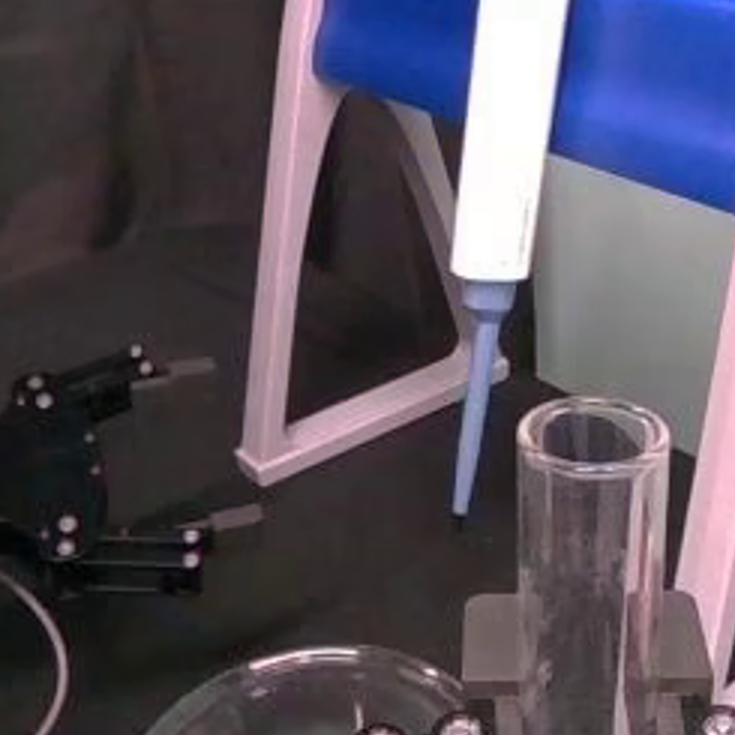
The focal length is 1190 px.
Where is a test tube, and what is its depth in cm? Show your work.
Location: (595, 688)
Edge pixels: (523, 637), (655, 637)
Size in pixels = 655 - 523 = 132 px
Actual size ≈ 1.6 cm
Depth = focal length · actual size / size in pixels = 1190 · 1.6 / 132 = 14.4 cm
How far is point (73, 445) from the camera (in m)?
0.44
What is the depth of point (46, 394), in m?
0.46
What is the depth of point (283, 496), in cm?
60.4
